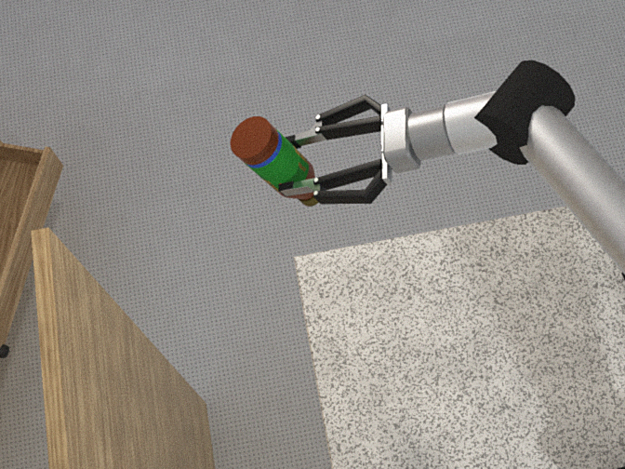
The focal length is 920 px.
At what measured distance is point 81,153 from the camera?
7.604 ft

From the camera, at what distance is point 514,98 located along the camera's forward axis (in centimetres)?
84.1

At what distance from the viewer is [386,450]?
1.16m

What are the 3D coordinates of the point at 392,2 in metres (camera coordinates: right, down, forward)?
(0.210, -0.612, 2.427)

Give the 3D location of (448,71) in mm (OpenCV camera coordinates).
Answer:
(348, -417, 2346)

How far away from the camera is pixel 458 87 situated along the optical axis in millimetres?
2329

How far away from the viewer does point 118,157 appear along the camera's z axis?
2.31 meters

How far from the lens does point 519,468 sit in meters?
1.14

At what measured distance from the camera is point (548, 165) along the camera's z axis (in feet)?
2.68

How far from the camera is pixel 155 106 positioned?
2353 mm

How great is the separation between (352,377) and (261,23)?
144.6cm

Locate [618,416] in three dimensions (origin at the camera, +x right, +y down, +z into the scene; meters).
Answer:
(0.388, 0.231, 1.156)

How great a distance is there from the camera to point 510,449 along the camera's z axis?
3.769 ft
